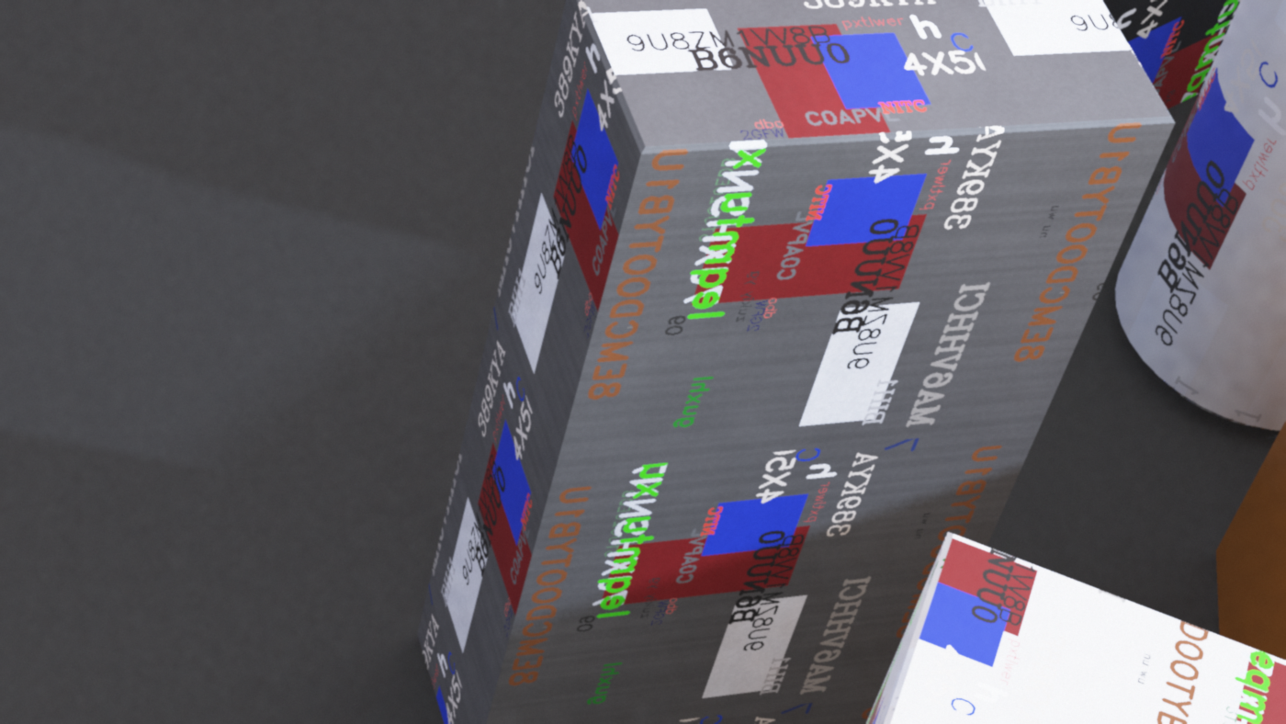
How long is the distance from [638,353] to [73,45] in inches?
10.25

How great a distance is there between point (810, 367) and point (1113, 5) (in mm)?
230

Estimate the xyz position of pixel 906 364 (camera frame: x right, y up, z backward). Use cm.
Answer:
(4.5, 0.0, -49.8)

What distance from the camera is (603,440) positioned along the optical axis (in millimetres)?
489

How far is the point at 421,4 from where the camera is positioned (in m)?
0.722

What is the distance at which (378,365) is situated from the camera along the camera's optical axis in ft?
2.081

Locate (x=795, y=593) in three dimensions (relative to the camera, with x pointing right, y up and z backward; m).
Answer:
(0.029, -0.043, -0.541)

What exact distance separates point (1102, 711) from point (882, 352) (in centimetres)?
12.1

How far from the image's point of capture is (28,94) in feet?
2.201

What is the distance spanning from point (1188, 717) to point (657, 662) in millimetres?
173

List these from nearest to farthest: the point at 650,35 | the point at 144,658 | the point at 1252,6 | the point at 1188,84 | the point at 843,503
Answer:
the point at 650,35 < the point at 843,503 < the point at 144,658 < the point at 1252,6 < the point at 1188,84

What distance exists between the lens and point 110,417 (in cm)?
60.8

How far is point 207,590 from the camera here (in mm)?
582

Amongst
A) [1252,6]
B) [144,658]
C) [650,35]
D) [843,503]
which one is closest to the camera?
[650,35]

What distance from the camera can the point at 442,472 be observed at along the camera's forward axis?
61.6 centimetres

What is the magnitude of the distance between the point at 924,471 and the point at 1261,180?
0.477 feet

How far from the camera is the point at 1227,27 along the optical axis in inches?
29.23

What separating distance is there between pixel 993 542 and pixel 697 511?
140 millimetres

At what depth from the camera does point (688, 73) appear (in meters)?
0.454

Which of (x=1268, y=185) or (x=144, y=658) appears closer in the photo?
(x=144, y=658)

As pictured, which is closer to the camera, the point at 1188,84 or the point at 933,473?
the point at 933,473

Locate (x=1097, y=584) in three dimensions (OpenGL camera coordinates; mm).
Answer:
(99, -49, -632)
